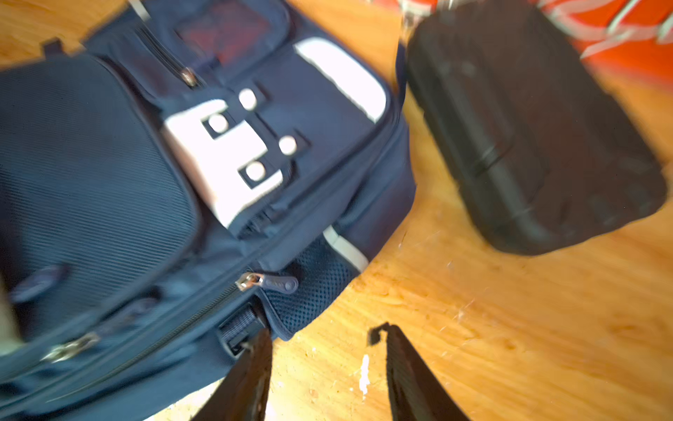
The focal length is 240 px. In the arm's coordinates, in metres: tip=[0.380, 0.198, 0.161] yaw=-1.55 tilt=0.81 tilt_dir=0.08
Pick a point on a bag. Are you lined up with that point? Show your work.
Bag: pixel (555, 167)
Where the gripper would land, going straight down: (334, 312)
Gap right in the image ≈ 0.182 m
Gap up in the image ≈ 0.104 m
Image right, in the arm's axes = (cos(yaw), sin(yaw)) = (cos(-1.55), sin(-1.55)) = (0.021, -1.000)
Image up, in the arm's axes = (-sin(yaw), cos(yaw)) = (1.000, 0.021)
Move = gap right × image right + gap up × image up = 0.182 × (0.021, -1.000) + 0.104 × (1.000, 0.021) = (0.108, -0.180) m
Target = tip + move = (0.380, 0.198) + (0.108, -0.180) = (0.488, 0.018) m
Length of the move = √(0.108² + (-0.180)²) = 0.210 m
Lined up (within 0.02 m)? 0.210 ≥ 0.02, so no
